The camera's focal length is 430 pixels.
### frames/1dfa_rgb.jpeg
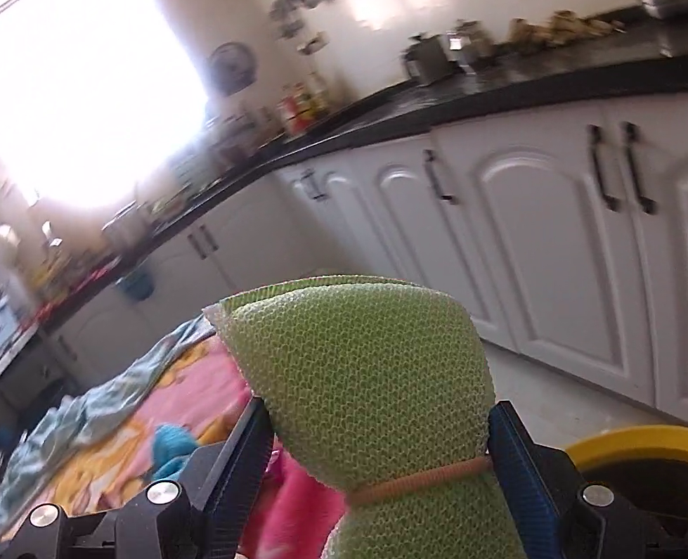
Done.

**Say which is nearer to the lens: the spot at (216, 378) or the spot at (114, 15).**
spot at (216, 378)

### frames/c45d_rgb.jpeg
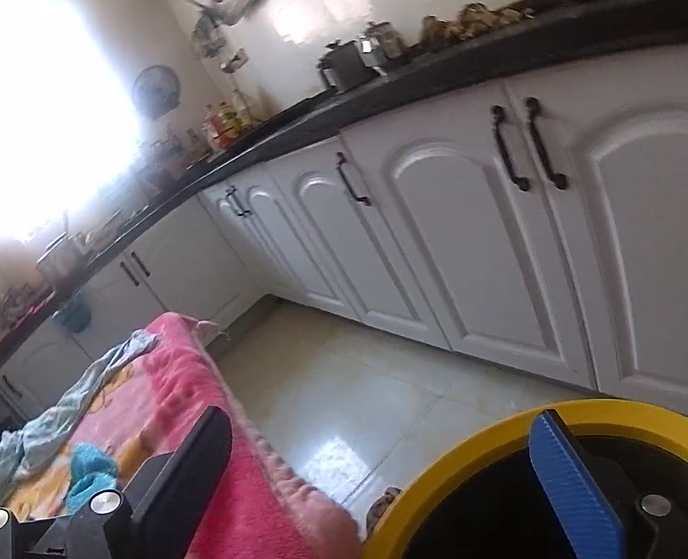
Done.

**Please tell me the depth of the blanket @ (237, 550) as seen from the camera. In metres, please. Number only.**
0.26

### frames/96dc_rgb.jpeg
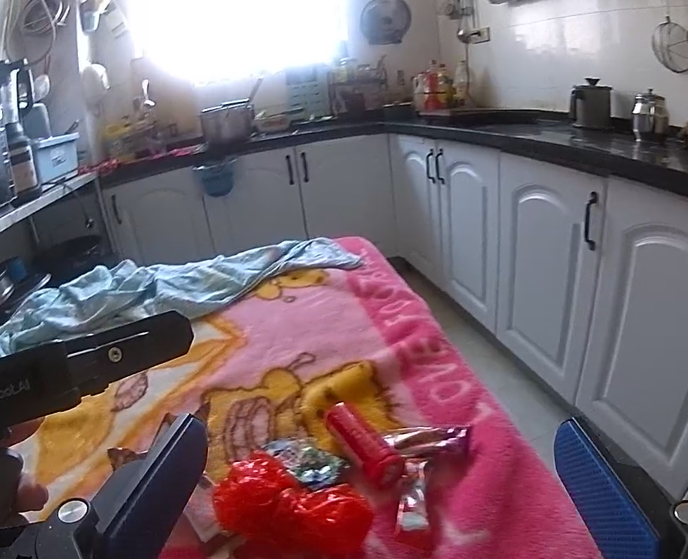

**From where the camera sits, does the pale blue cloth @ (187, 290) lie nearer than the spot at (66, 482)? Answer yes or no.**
No

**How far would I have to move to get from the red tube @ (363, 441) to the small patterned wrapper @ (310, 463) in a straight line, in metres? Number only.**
0.05

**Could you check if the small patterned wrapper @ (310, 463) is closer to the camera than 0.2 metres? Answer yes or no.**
No

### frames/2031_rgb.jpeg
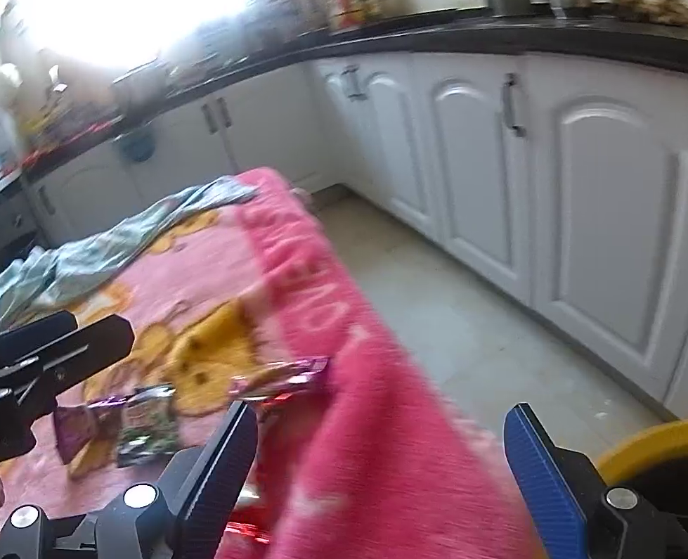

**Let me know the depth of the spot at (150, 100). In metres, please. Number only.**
1.55

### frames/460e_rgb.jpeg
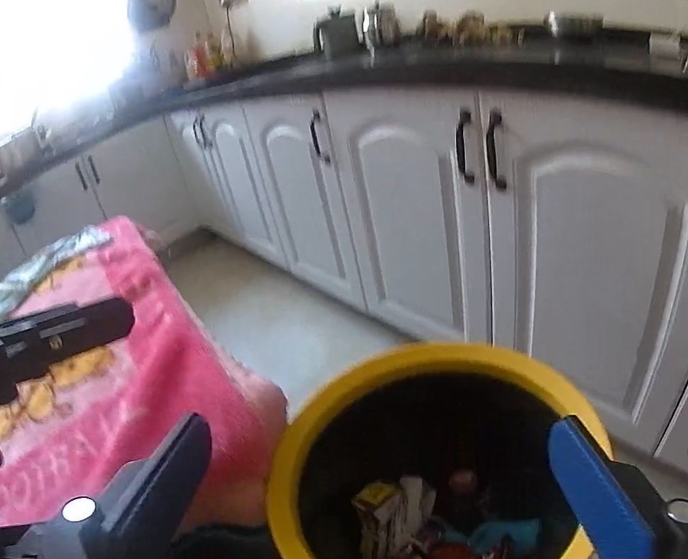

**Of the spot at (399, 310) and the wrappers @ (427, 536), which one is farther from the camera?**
spot at (399, 310)

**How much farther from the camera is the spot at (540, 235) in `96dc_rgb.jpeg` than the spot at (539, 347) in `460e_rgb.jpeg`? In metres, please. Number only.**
0.27

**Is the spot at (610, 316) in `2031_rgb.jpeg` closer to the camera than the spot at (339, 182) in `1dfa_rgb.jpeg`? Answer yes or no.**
Yes

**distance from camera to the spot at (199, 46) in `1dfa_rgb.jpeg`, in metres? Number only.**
2.17

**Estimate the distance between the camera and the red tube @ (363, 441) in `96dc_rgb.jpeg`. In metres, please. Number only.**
0.34

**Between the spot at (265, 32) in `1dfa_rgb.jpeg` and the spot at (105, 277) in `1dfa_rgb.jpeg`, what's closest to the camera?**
spot at (105, 277) in `1dfa_rgb.jpeg`

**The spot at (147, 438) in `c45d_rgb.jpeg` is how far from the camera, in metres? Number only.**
0.45

